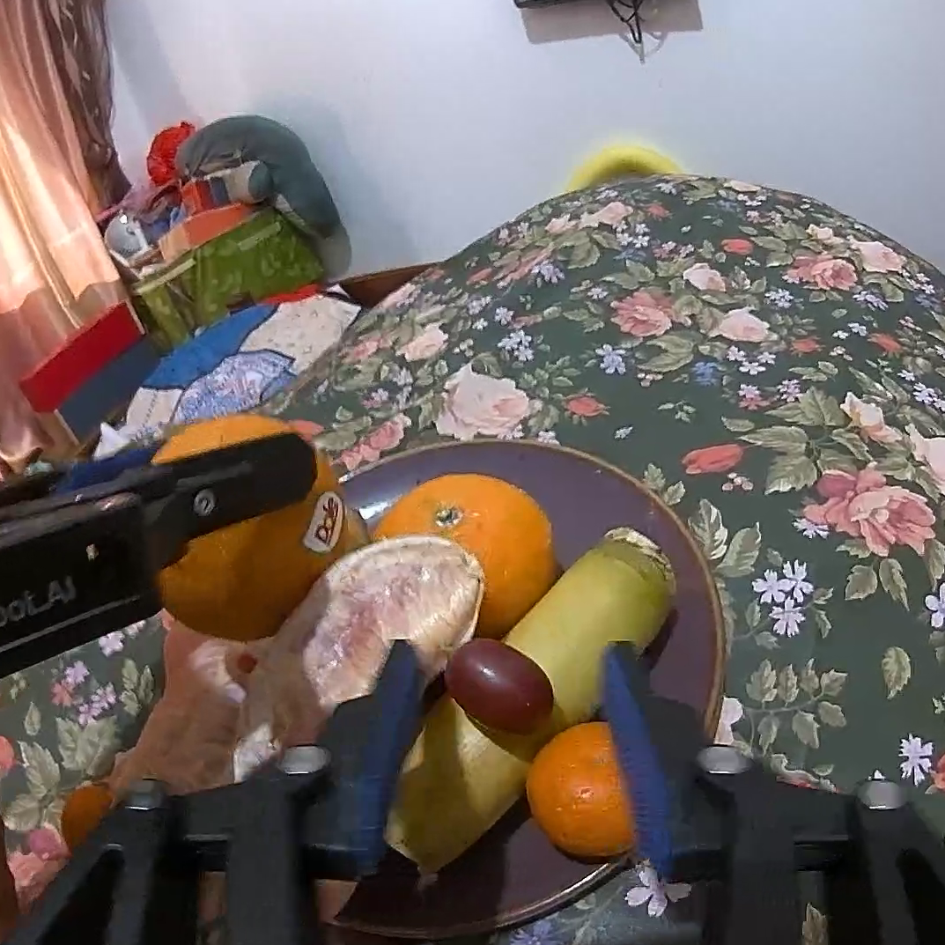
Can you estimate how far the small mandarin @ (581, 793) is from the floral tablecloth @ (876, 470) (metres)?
They're about 0.201 metres apart.

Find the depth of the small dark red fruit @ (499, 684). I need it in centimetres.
Looks like 11.5 centimetres.

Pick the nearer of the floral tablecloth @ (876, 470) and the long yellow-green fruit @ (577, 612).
The long yellow-green fruit, I think.

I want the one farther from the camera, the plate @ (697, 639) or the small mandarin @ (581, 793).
The plate.

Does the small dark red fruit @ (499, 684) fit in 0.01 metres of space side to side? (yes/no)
No

